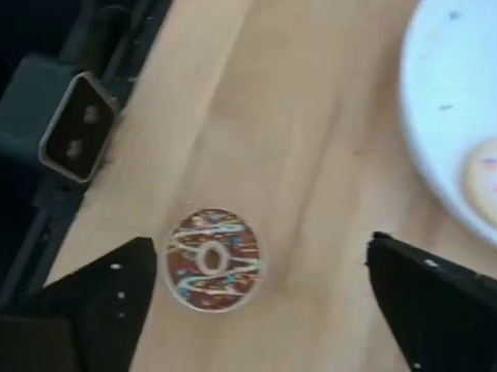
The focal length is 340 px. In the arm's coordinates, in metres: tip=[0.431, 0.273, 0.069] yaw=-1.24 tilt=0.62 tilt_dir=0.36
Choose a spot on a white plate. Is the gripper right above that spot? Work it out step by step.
White plate: pixel (479, 96)
Going straight down, the gripper lands at: (254, 254)
Error right in the picture: about 0.128 m
Error up in the picture: about 0.087 m
Picture right, in the arm's axes = (cos(yaw), sin(yaw)) = (cos(-1.24), sin(-1.24)) = (0.325, -0.946)
Picture up, in the arm's axes = (-sin(yaw), cos(yaw)) = (0.946, 0.325)
Move = error right * picture right + error up * picture up = 0.128 * (0.325, -0.946) + 0.087 * (0.946, 0.325) = (0.124, -0.093) m
New position = tip + move = (0.431, 0.273) + (0.124, -0.093) = (0.555, 0.180) m
Distance to move = sqrt(0.124^2 + (-0.093)^2) = 0.155 m
Lined up (within 0.02 m)? 0.155 >= 0.02, so no
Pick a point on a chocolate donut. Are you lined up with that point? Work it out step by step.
Chocolate donut: pixel (212, 254)
Going straight down, the gripper lands at: (254, 254)
Error right in the picture: about -0.019 m
Error up in the picture: about 0.000 m
Picture right, in the arm's axes = (cos(yaw), sin(yaw)) = (cos(-1.24), sin(-1.24)) = (0.325, -0.946)
Picture up, in the arm's axes = (-sin(yaw), cos(yaw)) = (0.946, 0.325)
Move = error right * picture right + error up * picture up = -0.019 * (0.325, -0.946) + 0.000 * (0.946, 0.325) = (-0.006, 0.018) m
New position = tip + move = (0.431, 0.273) + (-0.006, 0.018) = (0.425, 0.291) m
Distance to move = sqrt((-0.006)^2 + 0.018^2) = 0.019 m
Lined up (within 0.02 m)? 0.019 < 0.02, so yes
